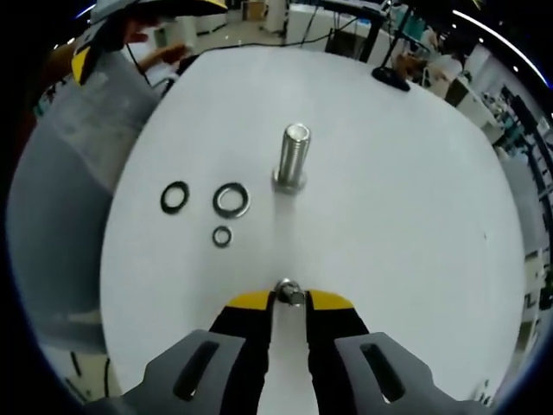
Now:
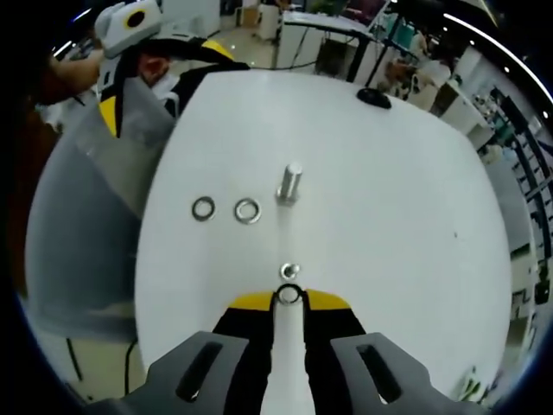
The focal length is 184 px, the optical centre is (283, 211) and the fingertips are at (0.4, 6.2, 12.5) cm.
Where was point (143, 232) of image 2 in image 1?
[109, 223]
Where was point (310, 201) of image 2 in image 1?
[314, 190]
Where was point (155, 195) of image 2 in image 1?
[127, 180]
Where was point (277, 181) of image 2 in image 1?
[275, 161]
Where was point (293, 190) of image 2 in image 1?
[296, 171]
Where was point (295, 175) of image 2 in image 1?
[298, 142]
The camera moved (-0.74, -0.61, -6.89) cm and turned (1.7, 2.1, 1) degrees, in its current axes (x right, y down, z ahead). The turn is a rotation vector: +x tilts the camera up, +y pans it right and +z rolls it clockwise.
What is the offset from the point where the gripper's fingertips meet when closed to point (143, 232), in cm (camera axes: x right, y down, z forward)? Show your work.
In image 1: (109, 223)
Lens distortion: too large to triangulate
Depth ≈ 20.6 cm
Right of the camera ≈ -20.1 cm
Down from the camera ≈ 3.0 cm
Offset = (right, down, depth) - fingertips = (-20.1, 3.0, 20.6) - (0.4, 6.2, 12.5) = (-20.5, -3.2, 8.1) cm
Between the fingers? no
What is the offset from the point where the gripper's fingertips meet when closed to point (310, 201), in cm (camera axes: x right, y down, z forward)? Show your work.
In image 1: (314, 190)
Lens distortion: small
With the camera's turn undone = (314, 190) rotated by (-1.7, -2.1, -1) degrees = (307, 195)
Disparity in y = 195 - 201 = -6 px, too small to triangulate
Depth ≈ 25.2 cm
Right of the camera = (x - centre x) × depth / focal length = (310 - 283) × 25.2 / 184 = 3.7 cm
Down from the camera = (y - centre y) × depth / focal length = (201 - 211) × 25.2 / 184 = -1.4 cm
Offset = (right, down, depth) - fingertips = (3.7, -1.4, 25.2) - (0.4, 6.2, 12.5) = (3.3, -7.6, 12.7) cm
Between the fingers? no
